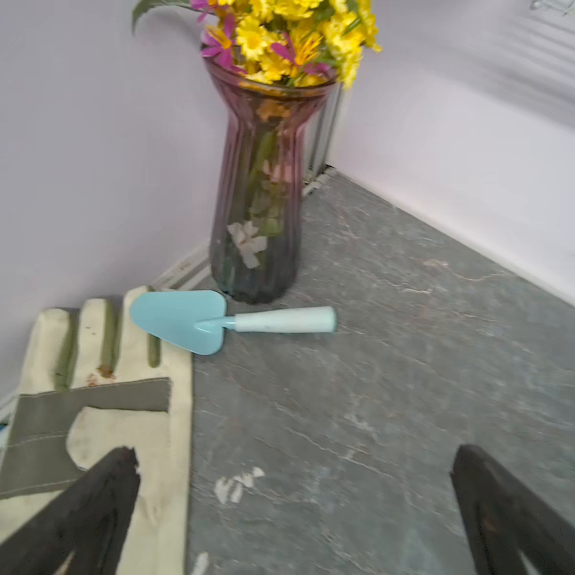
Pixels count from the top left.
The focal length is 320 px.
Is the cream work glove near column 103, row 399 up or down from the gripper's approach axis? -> Down
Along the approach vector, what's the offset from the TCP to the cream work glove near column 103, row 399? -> 14.2 centimetres
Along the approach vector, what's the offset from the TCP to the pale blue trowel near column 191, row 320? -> 21.3 centimetres
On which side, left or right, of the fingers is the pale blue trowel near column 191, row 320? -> Left
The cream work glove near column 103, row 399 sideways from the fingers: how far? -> Left: 15.7 centimetres
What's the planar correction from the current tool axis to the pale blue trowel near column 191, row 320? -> Left: 9.6 centimetres and down: 9.0 centimetres
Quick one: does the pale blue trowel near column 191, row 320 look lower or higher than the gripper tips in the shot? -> Higher
